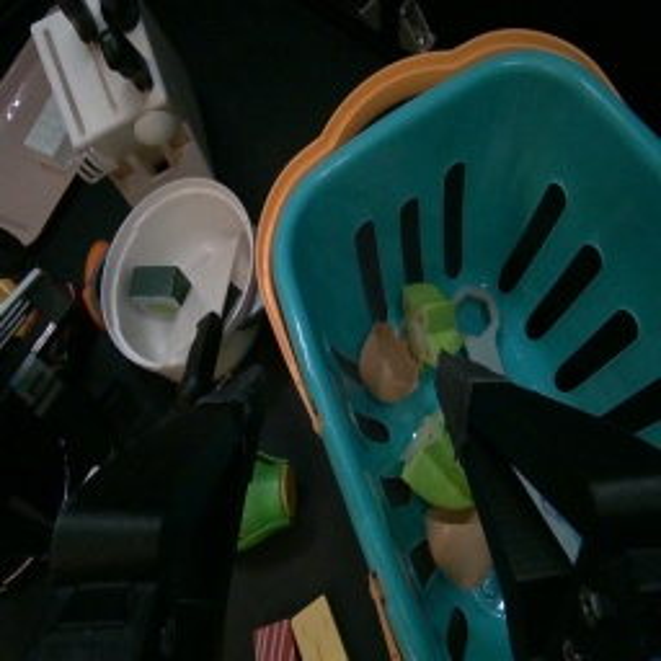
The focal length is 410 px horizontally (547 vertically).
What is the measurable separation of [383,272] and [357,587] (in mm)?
154

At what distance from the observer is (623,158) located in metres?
0.190

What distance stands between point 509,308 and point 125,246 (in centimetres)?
29.6

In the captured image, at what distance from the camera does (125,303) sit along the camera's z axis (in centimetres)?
31.5

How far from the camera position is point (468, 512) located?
24.6 centimetres

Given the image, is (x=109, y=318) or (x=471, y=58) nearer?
(x=471, y=58)

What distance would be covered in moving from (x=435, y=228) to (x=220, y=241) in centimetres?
18.0

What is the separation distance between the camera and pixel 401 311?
297mm

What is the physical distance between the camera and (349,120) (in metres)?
0.224

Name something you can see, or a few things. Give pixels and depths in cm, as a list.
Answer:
- teal basket (553,194): 23.6 cm

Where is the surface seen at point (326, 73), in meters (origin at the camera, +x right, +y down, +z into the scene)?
(-0.003, -0.190, 0.397)

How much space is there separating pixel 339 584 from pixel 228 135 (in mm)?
317

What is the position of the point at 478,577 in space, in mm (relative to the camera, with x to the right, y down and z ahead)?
(87, 108, 236)

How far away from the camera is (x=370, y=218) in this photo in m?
0.242

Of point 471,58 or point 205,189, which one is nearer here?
point 471,58

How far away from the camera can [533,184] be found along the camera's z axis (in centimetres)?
24.5

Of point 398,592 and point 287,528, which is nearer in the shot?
point 398,592

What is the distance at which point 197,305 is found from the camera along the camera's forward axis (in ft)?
1.056
